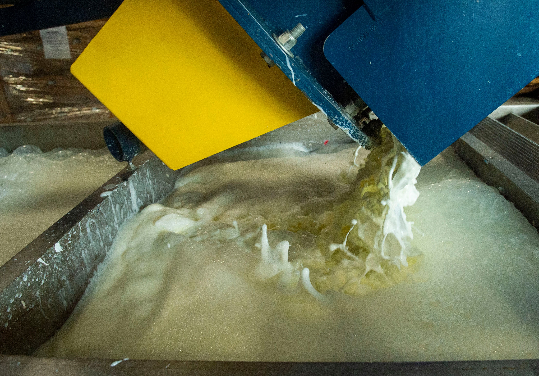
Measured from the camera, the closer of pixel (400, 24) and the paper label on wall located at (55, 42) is pixel (400, 24).
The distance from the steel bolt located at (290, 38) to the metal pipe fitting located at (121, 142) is 400 mm.
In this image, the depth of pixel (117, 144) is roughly 867 mm.
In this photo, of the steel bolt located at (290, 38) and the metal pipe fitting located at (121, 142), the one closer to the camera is the steel bolt.
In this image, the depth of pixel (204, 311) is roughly 754 mm.
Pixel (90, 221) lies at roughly 864 mm from the camera.
